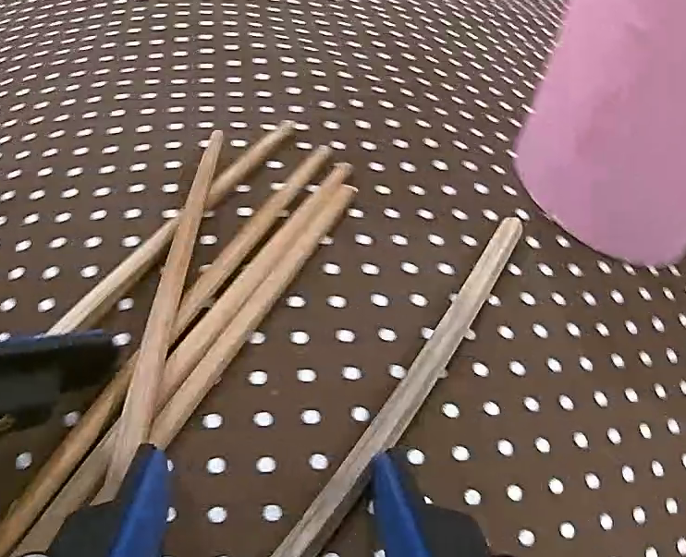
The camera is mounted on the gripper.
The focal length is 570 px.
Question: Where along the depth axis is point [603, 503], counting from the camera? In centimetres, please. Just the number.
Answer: 12.7

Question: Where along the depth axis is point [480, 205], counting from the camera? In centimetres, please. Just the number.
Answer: 19.1

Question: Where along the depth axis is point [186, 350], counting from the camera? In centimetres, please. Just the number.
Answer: 13.6

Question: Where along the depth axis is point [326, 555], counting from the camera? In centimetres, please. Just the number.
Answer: 11.3

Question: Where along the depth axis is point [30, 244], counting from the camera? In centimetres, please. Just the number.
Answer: 15.6

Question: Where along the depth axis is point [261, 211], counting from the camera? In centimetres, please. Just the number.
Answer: 17.2

